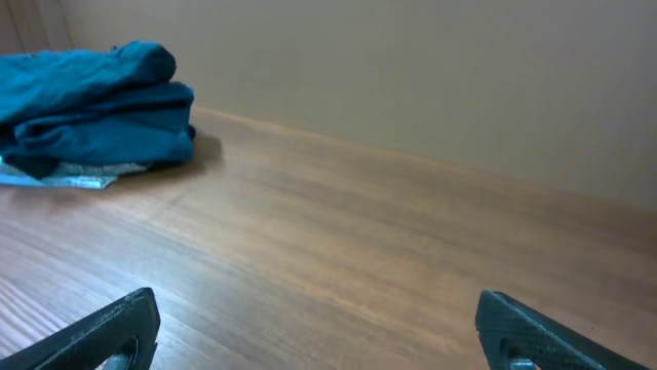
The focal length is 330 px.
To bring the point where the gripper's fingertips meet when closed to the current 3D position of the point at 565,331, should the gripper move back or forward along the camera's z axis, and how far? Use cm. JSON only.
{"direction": "back", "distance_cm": 2.7}

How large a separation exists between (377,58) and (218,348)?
1.619 feet

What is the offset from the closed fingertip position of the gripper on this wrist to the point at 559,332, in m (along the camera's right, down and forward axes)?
(0.048, -0.004, -0.027)

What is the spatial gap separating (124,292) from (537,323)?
347mm

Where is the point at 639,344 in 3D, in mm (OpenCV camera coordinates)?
(285, 146, 301)

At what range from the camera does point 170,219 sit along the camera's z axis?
41.3 centimetres

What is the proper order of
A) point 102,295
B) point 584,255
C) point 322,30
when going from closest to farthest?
point 102,295 < point 584,255 < point 322,30

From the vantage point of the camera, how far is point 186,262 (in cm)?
35.2

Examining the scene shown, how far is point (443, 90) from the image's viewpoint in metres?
0.549

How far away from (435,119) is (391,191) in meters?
0.168

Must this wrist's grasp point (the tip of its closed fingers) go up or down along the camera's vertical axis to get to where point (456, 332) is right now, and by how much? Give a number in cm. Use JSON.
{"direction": "down", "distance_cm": 10.0}

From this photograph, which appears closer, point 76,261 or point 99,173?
point 76,261

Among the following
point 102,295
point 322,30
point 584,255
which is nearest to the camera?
point 102,295

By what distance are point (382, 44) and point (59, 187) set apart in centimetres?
53.2

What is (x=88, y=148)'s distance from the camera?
43.5 cm

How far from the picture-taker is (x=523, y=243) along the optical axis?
16.39 inches

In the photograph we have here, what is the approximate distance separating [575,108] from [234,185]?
20.29 inches

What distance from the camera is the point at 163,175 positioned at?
50.5 cm

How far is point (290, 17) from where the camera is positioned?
1.973 feet

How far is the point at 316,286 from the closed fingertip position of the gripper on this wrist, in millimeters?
252

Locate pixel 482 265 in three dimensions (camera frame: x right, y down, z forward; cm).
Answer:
(17.9, 9.3, 37.6)

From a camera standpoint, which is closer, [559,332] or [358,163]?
[559,332]

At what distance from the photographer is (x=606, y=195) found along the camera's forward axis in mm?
520

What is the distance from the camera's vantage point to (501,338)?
8.4 centimetres

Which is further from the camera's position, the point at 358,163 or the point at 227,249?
the point at 358,163

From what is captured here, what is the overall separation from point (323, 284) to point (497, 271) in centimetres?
19.6

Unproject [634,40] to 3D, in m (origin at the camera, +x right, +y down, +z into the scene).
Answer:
(0.401, -0.185, 0.429)
